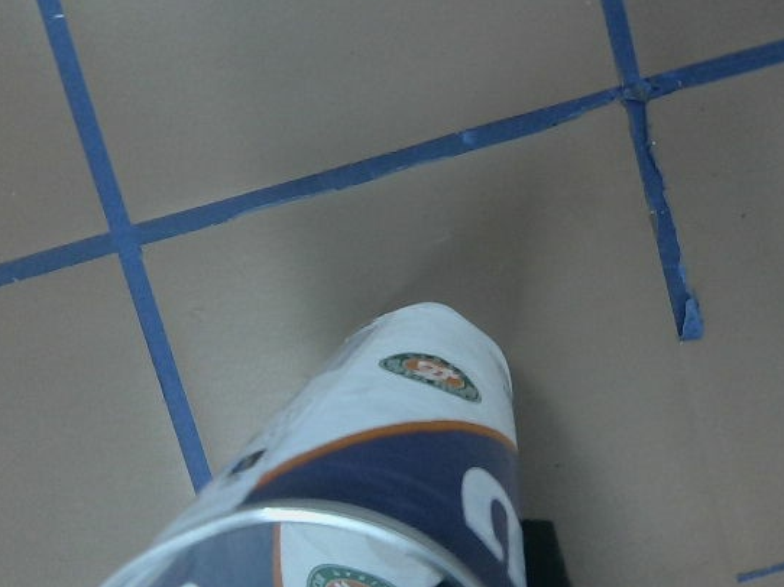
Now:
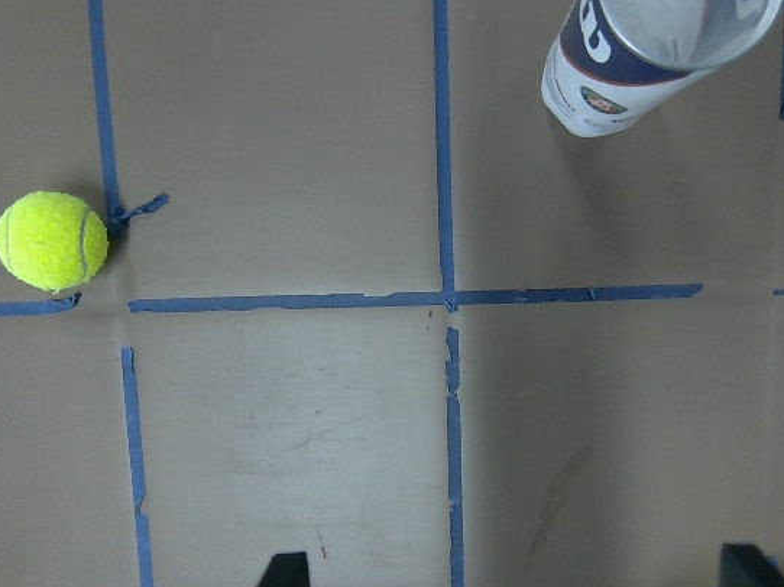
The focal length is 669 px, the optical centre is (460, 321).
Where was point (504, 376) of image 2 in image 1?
out of view
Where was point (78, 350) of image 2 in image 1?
out of view
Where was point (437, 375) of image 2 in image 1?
out of view
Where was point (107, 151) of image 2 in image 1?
out of view
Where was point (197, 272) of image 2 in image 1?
out of view
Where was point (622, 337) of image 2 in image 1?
out of view
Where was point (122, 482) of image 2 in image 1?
out of view
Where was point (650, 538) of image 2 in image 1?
out of view
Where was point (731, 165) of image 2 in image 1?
[626, 421]
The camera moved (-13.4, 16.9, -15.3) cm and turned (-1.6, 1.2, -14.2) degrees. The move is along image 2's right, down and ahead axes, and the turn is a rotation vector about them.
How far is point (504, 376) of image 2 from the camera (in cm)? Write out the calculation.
Same point in image 1: out of view, so can't triangulate
Estimated depth ~ 50.0 cm
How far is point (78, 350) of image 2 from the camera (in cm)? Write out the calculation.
Same point in image 1: out of view, so can't triangulate
Estimated depth ~ 49.7 cm
